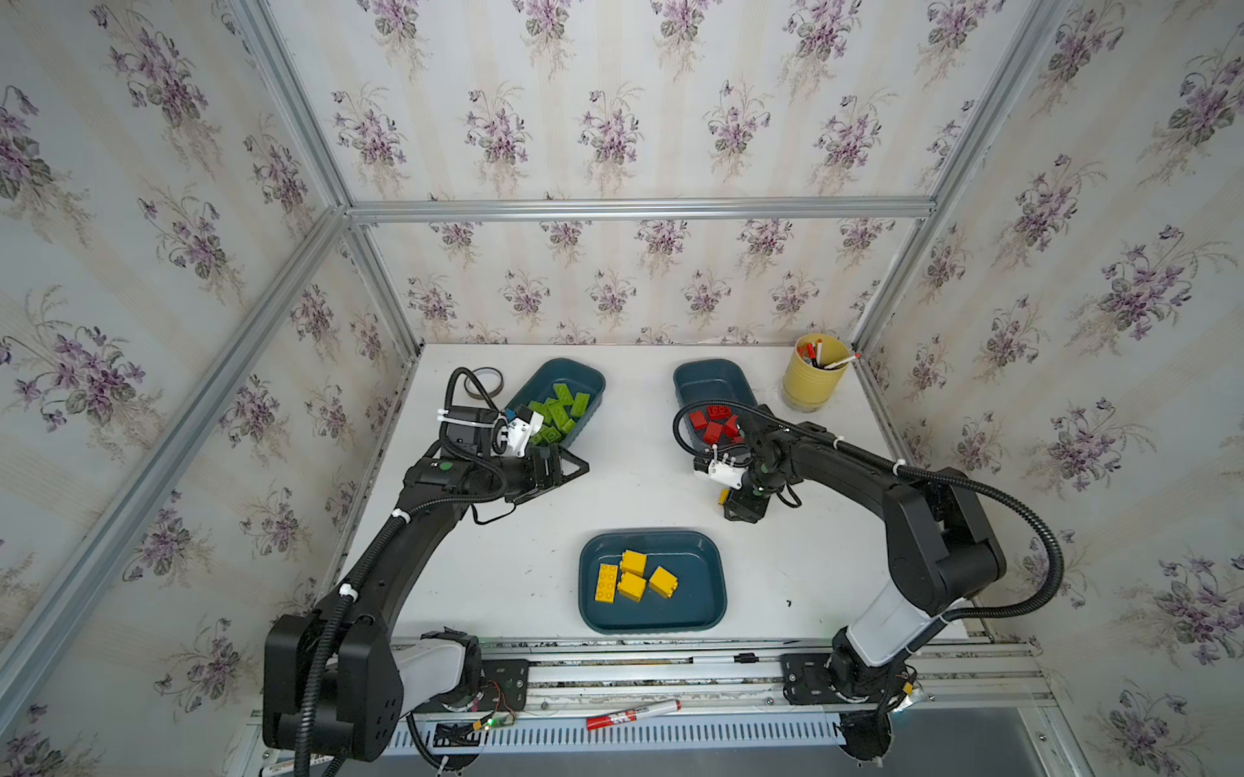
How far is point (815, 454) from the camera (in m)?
0.628
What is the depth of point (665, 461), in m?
1.013
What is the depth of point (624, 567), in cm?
84.4
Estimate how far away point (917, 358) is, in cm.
108.7
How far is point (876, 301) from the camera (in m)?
1.190
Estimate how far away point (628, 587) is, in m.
0.822
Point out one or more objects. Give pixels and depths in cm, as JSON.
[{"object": "yellow lego brick", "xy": [633, 561], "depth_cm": 85.1}, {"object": "long yellow lego brick", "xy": [607, 575], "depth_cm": 84.7}, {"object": "small yellow lego brick", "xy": [632, 586], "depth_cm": 82.2}, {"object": "green lego brick", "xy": [562, 390], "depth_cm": 112.2}, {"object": "green lego brick upright", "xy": [578, 406], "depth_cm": 109.5}, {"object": "yellow pen cup", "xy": [806, 384], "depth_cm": 102.5}]
